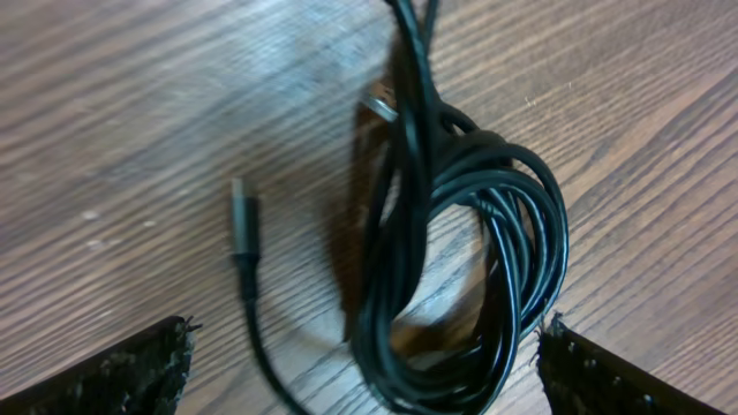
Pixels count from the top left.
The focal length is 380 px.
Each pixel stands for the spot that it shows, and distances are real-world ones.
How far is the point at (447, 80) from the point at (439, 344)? around 112mm
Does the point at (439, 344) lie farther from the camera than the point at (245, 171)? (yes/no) yes
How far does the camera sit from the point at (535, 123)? around 155mm
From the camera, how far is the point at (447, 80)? around 146mm
